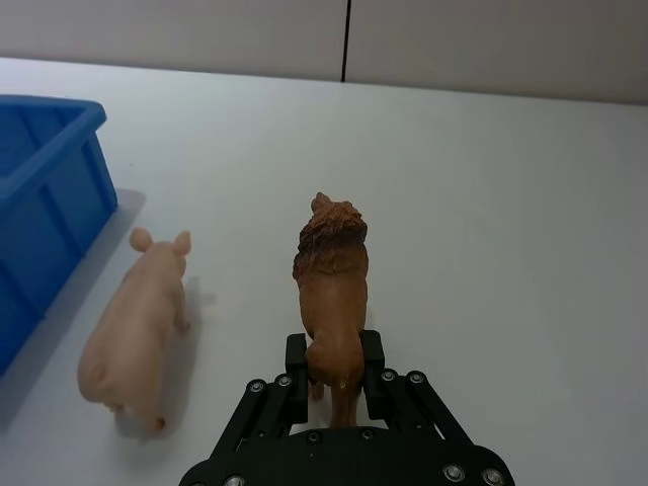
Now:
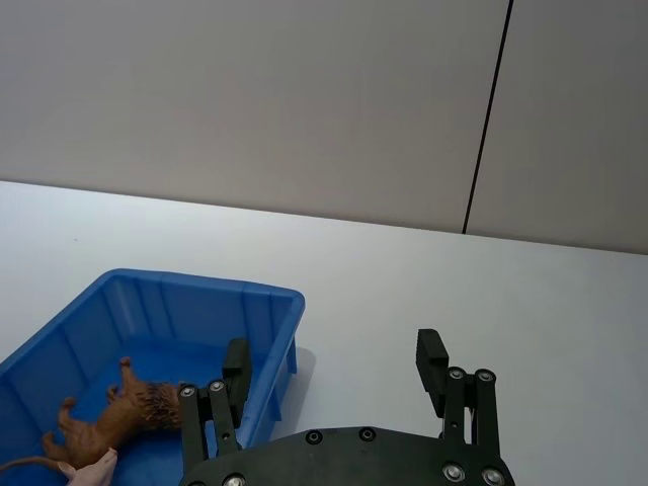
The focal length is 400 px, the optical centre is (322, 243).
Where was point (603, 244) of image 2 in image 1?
[482, 89]
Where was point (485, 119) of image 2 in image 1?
out of view
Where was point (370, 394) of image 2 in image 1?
[204, 227]
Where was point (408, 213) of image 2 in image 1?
[280, 60]
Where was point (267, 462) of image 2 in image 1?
on the gripper
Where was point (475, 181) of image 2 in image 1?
[349, 16]
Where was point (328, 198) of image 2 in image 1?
[186, 46]
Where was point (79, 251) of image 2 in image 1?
out of view
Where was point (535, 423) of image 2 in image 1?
[383, 240]
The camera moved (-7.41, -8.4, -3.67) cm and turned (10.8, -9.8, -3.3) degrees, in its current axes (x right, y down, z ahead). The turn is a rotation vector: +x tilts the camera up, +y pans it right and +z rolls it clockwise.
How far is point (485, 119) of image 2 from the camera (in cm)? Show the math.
Same point in image 1: out of view, so can't triangulate
Estimated depth: about 46.4 cm
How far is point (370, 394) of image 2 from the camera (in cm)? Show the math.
Same point in image 1: (204, 227)
Lens distortion: small
Without the rotation = (204, 227) rotated by (-10.8, 9.8, 3.3) degrees = (274, 298)
Disparity in x = 274 - 370 = -96 px
Pixels from centre = 274 - 322 = -48 px
Depth = (focal length * move right - pixels from centre * move ahead) / disparity = (400 * (-7.41) - (-48) * (-3.67)) / (-96) = (-2964 - 176.16) / (-96) = -3140.16 / (-96) = 32.7 cm
